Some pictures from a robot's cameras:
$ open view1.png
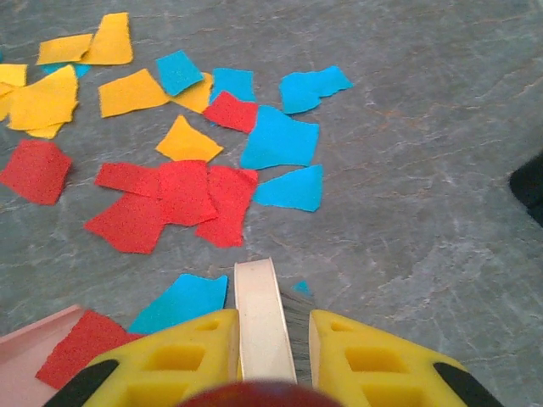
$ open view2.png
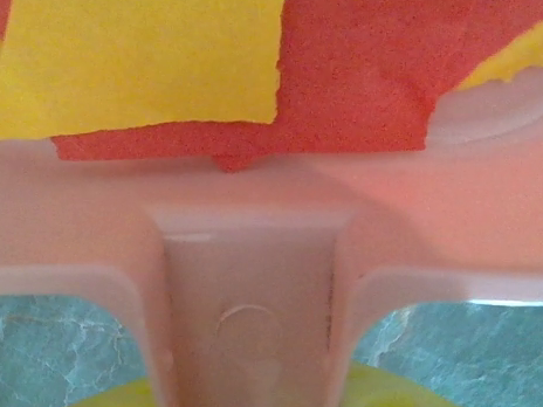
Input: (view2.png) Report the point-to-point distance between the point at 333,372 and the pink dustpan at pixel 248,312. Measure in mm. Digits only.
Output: 14
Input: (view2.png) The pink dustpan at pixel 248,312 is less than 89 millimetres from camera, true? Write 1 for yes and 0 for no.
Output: 1
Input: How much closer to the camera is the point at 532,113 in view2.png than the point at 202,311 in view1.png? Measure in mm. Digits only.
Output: 168
